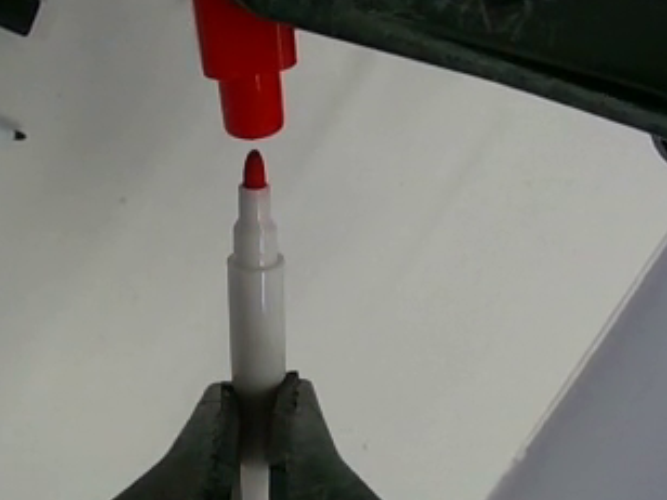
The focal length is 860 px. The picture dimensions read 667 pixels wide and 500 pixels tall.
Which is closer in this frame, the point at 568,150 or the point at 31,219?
the point at 31,219

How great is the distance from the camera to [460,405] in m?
0.565

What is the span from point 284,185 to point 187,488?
28.9cm

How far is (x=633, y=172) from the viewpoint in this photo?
0.594 m

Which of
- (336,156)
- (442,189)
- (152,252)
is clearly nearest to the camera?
(152,252)

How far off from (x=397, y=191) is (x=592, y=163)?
0.591 feet

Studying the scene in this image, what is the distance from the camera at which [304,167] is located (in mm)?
380

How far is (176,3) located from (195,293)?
12.3 centimetres

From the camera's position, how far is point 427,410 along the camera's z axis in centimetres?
53.9

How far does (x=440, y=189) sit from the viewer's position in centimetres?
45.4

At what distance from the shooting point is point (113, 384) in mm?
356

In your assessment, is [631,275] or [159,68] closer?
[159,68]

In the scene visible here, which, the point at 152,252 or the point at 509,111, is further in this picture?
the point at 509,111

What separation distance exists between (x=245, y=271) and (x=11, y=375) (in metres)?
0.220

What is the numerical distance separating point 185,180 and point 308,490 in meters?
0.257

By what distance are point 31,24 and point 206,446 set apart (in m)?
0.199

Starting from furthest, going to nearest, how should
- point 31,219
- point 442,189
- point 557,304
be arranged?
point 557,304
point 442,189
point 31,219

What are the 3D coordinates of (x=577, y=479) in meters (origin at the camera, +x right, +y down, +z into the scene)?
(0.186, 0.176, 0.654)

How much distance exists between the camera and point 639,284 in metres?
0.683

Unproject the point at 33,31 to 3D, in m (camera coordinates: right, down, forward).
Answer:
(-0.096, -0.070, 0.273)

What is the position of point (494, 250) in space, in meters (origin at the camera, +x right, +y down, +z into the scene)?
(0.095, 0.000, 0.516)

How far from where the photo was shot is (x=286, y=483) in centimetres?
9.5

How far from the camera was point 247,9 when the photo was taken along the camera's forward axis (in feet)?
0.358
